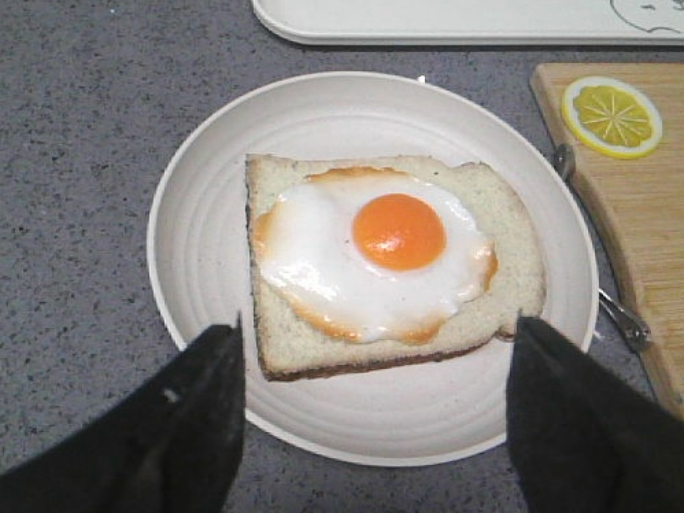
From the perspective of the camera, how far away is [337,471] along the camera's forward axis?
27.0 cm

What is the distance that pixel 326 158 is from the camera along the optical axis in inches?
13.60

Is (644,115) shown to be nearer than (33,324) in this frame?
No

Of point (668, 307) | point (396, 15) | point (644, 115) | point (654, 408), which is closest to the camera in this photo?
point (654, 408)

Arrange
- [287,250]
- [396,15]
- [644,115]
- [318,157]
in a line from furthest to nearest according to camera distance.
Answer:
[396,15] → [644,115] → [318,157] → [287,250]

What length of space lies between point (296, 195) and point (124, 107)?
0.372ft

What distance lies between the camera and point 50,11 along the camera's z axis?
374 millimetres

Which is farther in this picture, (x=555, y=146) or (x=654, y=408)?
(x=555, y=146)

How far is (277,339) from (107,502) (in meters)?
0.205

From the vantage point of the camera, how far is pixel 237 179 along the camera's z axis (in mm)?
326

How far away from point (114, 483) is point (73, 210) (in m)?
0.262

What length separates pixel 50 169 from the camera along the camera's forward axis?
0.321 metres

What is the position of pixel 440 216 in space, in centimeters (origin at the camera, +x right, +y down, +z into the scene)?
(4.5, -1.9, 30.6)

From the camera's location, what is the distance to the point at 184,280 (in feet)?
0.948

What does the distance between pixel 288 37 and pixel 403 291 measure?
0.178 metres

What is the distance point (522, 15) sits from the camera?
43.1 centimetres

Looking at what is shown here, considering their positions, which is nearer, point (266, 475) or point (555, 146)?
point (266, 475)

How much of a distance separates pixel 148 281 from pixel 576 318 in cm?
18.9

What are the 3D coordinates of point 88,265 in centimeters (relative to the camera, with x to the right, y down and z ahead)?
(-11.0, 0.3, 29.9)

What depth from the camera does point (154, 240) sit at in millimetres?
279

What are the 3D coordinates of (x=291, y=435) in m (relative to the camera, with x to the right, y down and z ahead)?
(-0.018, 0.065, 0.252)

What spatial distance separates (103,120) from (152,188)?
0.049 m

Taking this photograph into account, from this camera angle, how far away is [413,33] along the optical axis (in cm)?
39.1
